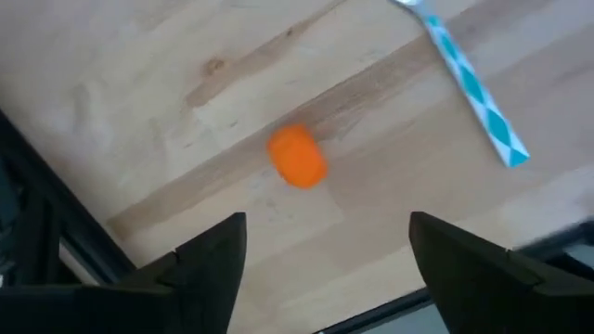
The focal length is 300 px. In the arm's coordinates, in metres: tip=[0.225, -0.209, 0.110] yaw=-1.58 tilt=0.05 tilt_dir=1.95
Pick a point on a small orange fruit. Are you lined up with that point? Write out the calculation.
Small orange fruit: at (298, 159)
Going straight down, the gripper lands at: (322, 149)
Offset right in the picture ≈ -0.015 m
Offset up in the picture ≈ -0.004 m
Picture right, in the arm's axes = (cos(yaw), sin(yaw)) = (cos(-1.58), sin(-1.58)) = (-0.009, -1.000)
Picture up, in the arm's axes = (-sin(yaw), cos(yaw)) = (1.000, -0.009)
Move = offset right × picture right + offset up × picture up = -0.015 × (-0.009, -1.000) + (-0.004) × (1.000, -0.009) = (-0.004, 0.015) m
Goal = tip + move = (0.225, -0.209) + (-0.004, 0.015) = (0.221, -0.194) m
Distance to move = √((-0.004)² + 0.015²) = 0.016 m
Lined up (within 0.02 m)? 0.016 < 0.02, so yes
